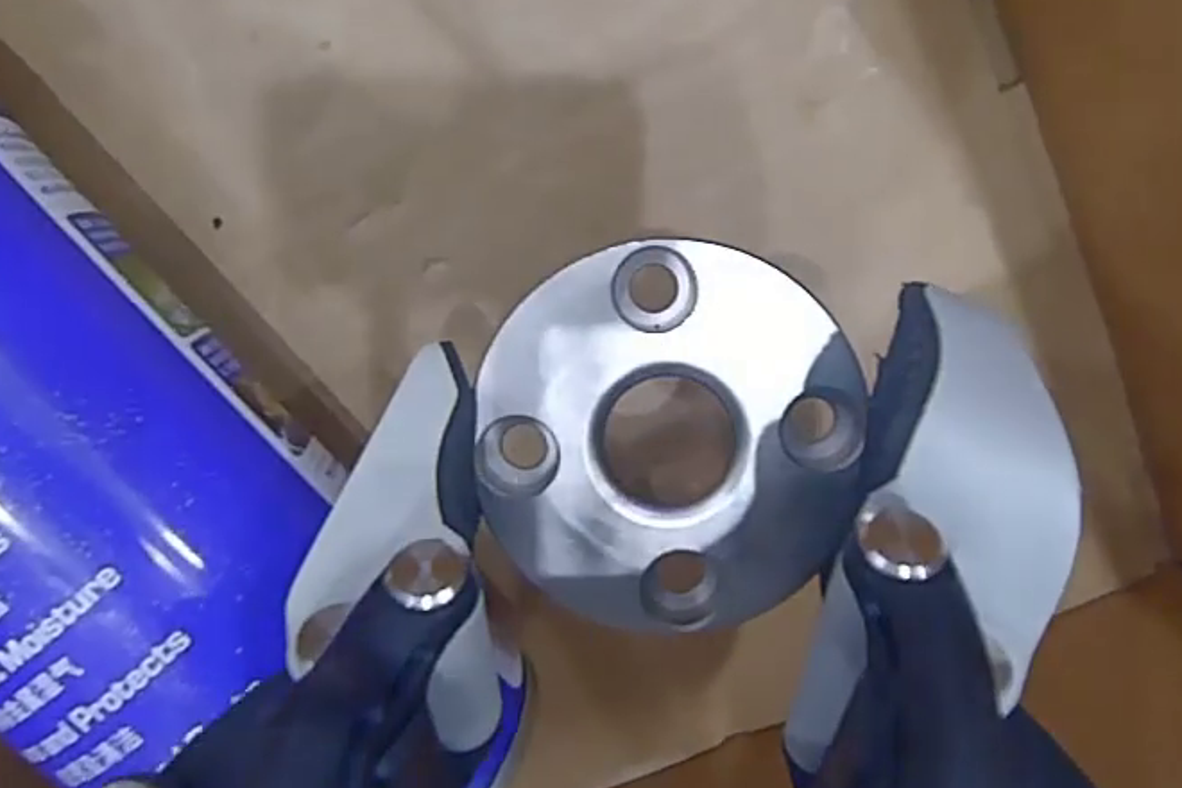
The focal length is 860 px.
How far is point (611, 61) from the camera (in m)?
0.15
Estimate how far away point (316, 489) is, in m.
0.13
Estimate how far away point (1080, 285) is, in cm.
16.2
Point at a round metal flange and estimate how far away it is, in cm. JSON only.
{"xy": [688, 548], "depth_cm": 10.9}
